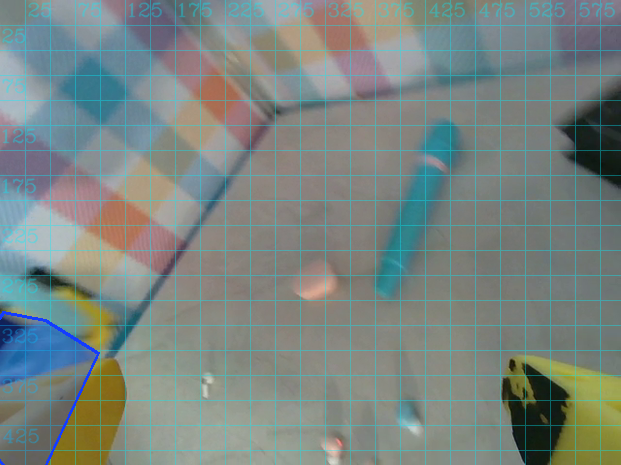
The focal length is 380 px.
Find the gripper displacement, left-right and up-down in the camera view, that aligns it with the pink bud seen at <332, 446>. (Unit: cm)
right: 2.3 cm, then down: 26.5 cm
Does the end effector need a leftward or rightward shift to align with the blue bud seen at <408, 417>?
right
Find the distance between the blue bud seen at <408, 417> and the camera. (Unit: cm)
around 33.0 cm
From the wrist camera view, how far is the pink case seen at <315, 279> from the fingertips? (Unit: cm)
around 38.0 cm
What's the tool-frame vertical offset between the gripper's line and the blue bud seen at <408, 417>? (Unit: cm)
down: 21.7 cm
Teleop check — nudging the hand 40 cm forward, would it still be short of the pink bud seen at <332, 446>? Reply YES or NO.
NO
